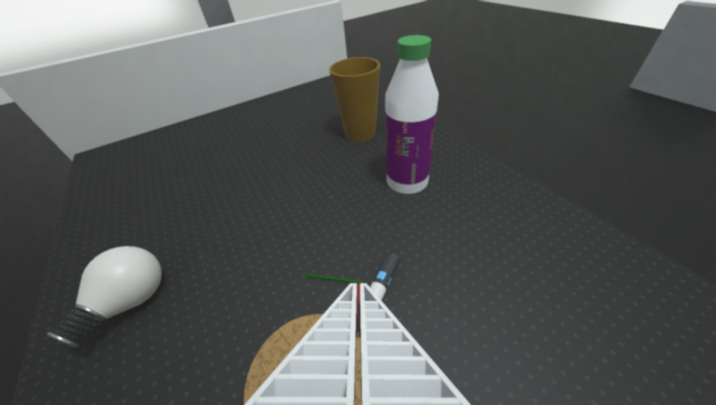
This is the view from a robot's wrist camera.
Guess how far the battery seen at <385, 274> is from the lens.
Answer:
10.6 inches.
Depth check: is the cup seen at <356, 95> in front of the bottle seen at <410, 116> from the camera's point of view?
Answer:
No.
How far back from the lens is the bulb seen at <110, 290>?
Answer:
9.6 inches.
